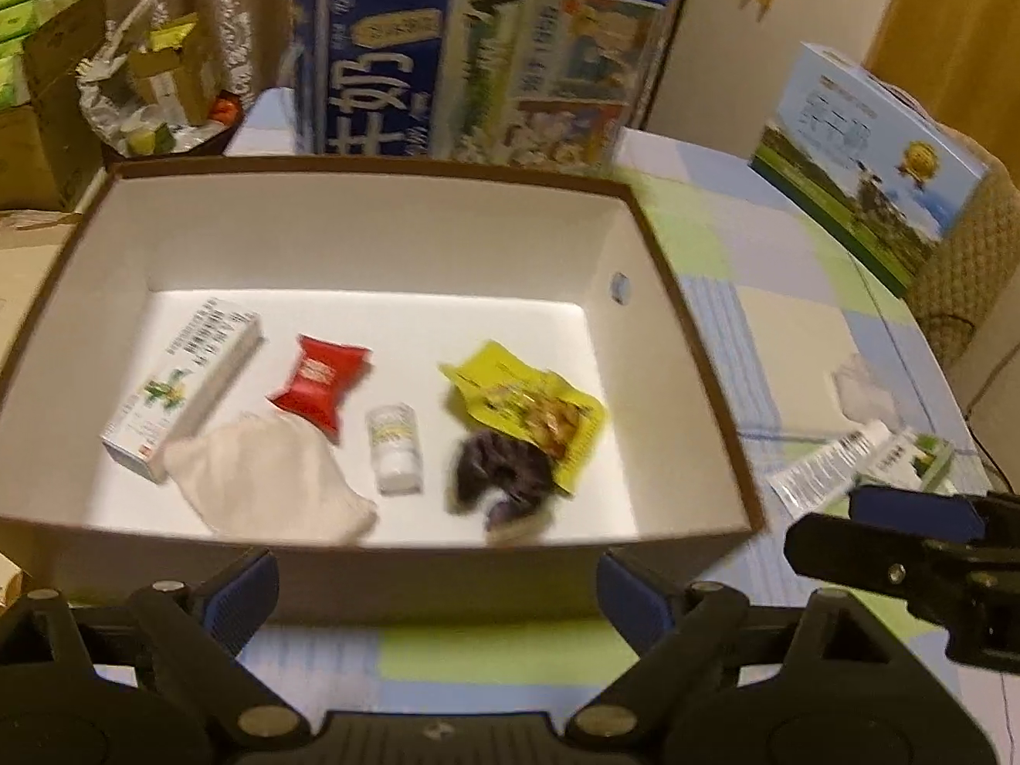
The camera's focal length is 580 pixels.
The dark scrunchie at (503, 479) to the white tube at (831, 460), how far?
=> 0.276 metres
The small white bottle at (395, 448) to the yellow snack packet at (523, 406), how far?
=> 0.085 metres
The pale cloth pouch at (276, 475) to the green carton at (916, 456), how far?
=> 0.468 metres
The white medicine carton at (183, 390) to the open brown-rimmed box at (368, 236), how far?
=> 0.158 metres
